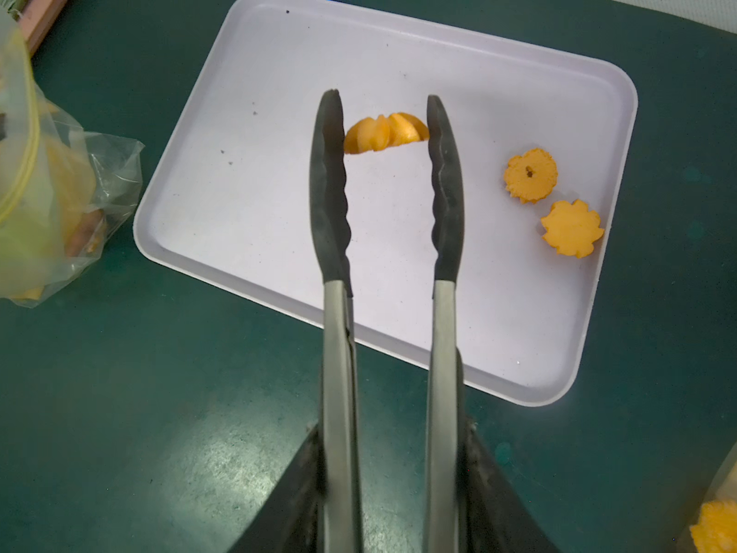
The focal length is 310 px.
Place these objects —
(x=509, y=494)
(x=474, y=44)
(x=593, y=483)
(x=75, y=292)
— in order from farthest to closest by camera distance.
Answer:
1. (x=75, y=292)
2. (x=474, y=44)
3. (x=593, y=483)
4. (x=509, y=494)

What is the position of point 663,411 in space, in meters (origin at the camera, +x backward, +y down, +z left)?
(-0.210, 0.090, -0.211)

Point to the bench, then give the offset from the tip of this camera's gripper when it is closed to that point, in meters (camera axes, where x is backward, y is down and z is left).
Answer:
[125,406], offset (-0.184, 0.054, 0.213)

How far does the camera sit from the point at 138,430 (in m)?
0.274

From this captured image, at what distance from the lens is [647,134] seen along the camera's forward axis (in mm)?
245

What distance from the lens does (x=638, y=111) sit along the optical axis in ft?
0.818

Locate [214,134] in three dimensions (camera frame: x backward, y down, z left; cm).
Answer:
(-31.5, -13.2, 15.1)

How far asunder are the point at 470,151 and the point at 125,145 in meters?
0.345

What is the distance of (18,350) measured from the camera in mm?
308

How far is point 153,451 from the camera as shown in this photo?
269 millimetres

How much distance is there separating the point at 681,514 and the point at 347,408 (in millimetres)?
276

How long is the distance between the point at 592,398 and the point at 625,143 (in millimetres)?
196

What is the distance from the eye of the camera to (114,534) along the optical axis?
10.33 inches

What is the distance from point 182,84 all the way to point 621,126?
0.425 metres

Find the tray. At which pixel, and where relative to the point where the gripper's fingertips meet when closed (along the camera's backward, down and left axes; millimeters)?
[245,191], offset (-201, -124, 120)

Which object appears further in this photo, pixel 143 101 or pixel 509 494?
pixel 143 101

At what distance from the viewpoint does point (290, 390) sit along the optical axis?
0.848ft

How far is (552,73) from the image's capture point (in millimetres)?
267

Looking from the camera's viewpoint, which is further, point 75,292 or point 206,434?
point 75,292
